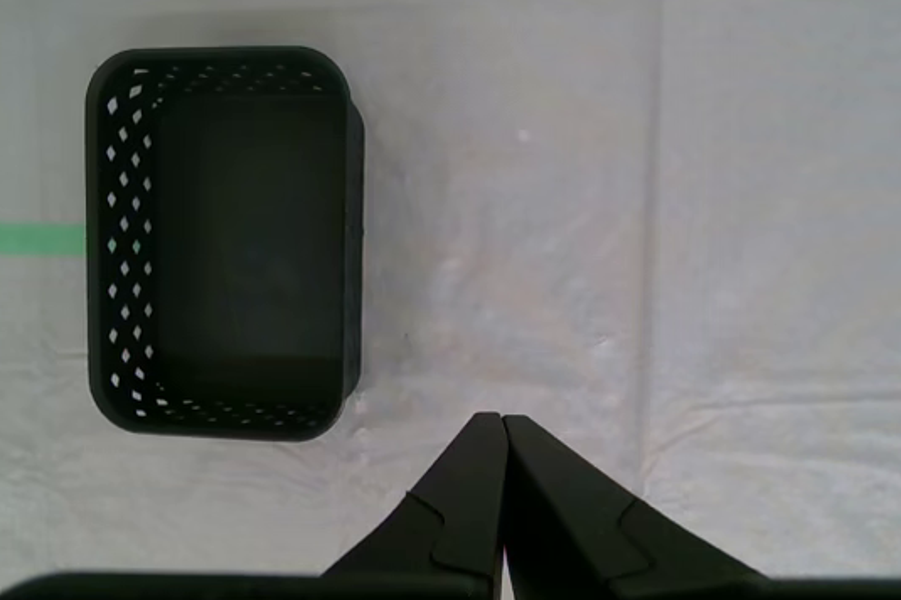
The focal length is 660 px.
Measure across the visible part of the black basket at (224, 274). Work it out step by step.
Physical size ≈ 19.3 cm
Edges: (224, 49), (224, 435)
Size in the image = 435 − 49 = 386 px
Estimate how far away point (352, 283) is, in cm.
34.7
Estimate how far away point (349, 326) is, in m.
0.341
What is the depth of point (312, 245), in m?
0.375
